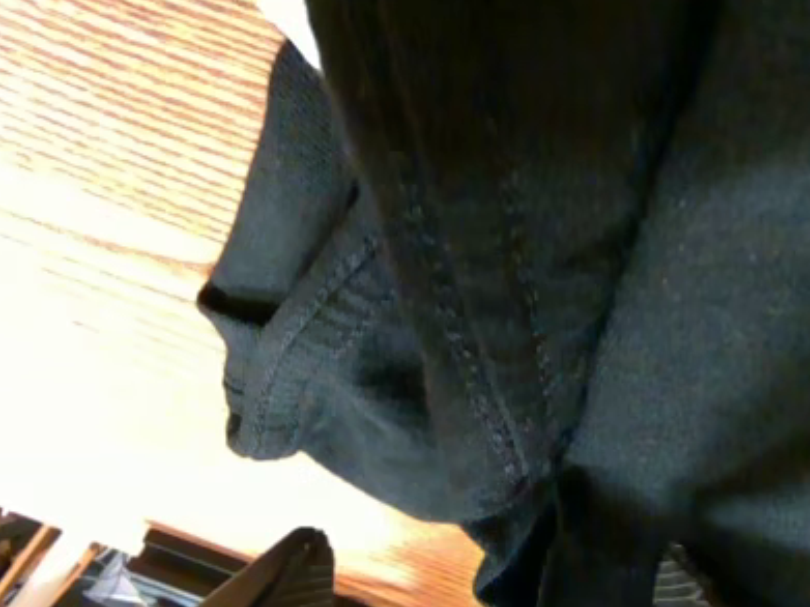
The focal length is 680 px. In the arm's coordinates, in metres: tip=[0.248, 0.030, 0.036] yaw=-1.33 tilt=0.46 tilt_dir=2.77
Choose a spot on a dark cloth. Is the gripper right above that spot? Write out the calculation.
Dark cloth: at (688, 274)
Spot straight below the gripper: (564, 330)
Error right in the picture ≈ 0.018 m
Error up in the picture ≈ 0.030 m
Picture right, in the arm's axes = (cos(yaw), sin(yaw)) = (cos(-1.33), sin(-1.33)) = (0.238, -0.971)
Picture up, in the arm's axes = (-sin(yaw), cos(yaw)) = (0.971, 0.238)
Move = error right × picture right + error up × picture up = 0.018 × (0.238, -0.971) + 0.030 × (0.971, 0.238) = (0.033, -0.010) m
New position = tip + move = (0.248, 0.030) + (0.033, -0.010) = (0.281, 0.020) m
Distance to move = √(0.033² + (-0.010)²) = 0.034 m
Lined up (within 0.02 m)? 0.034 ≥ 0.02, so no
